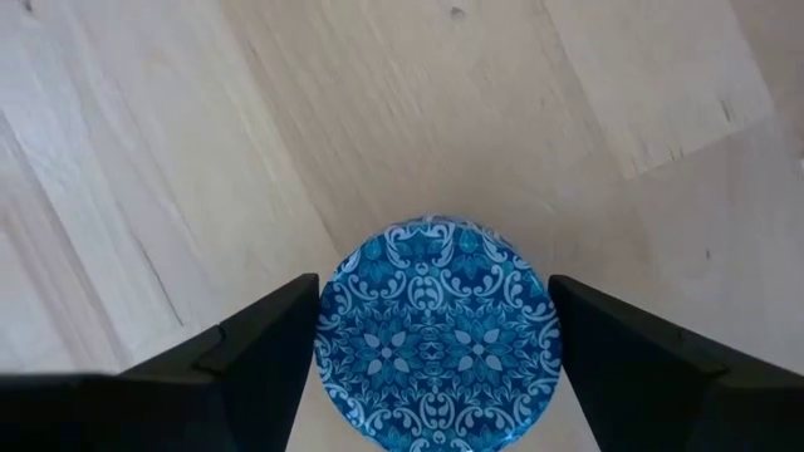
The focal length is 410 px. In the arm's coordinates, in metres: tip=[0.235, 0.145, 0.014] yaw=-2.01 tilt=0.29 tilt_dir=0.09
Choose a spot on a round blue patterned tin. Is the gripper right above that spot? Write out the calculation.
Round blue patterned tin: at (434, 332)
Going straight down, the gripper lands at: (439, 292)
Error right in the picture ≈ -0.001 m
Error up in the picture ≈ -0.006 m
Picture right, in the arm's axes = (cos(yaw), sin(yaw)) = (cos(-2.01), sin(-2.01)) = (-0.425, -0.905)
Picture up, in the arm's axes = (-sin(yaw), cos(yaw)) = (0.905, -0.425)
Move = error right × picture right + error up × picture up = -0.001 × (-0.425, -0.905) + (-0.006) × (0.905, -0.425) = (-0.005, 0.003) m
Goal = tip + move = (0.235, 0.145) + (-0.005, 0.003) = (0.230, 0.148) m
Length of the move = √((-0.005)² + 0.003²) = 0.006 m
Lined up (within 0.02 m)? 0.006 < 0.02, so yes
